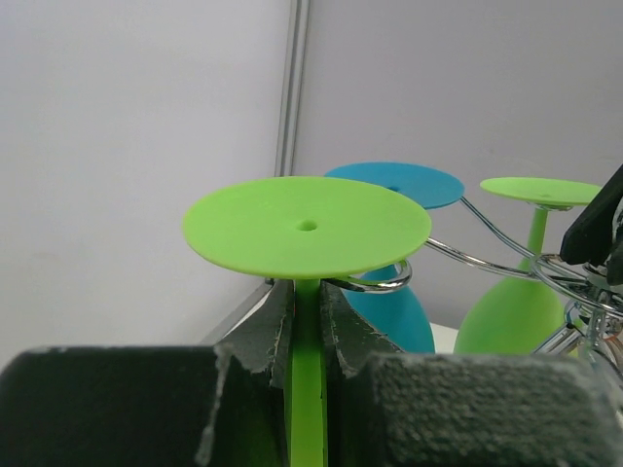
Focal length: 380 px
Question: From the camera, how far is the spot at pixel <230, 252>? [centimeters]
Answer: 9.2 centimetres

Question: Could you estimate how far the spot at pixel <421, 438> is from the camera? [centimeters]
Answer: 3.4 centimetres

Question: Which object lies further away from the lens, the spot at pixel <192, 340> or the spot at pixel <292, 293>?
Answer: the spot at pixel <192, 340>

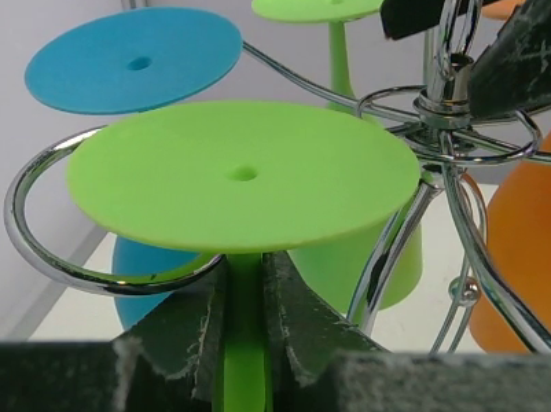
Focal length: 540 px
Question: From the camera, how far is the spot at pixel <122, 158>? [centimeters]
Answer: 11.7 centimetres

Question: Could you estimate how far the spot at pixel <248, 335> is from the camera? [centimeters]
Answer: 11.3 centimetres

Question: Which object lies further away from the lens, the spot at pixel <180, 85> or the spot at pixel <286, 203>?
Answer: the spot at pixel <180, 85>

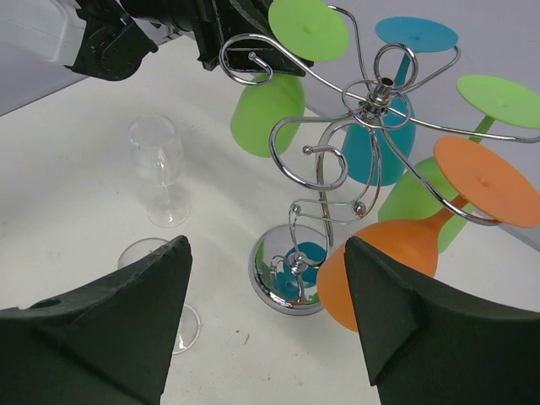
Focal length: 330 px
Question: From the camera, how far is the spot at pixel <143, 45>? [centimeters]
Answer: 34.4 centimetres

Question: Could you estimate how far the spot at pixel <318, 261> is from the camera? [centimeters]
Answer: 51.2 centimetres

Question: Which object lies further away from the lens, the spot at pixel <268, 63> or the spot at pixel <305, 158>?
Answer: the spot at pixel <305, 158>

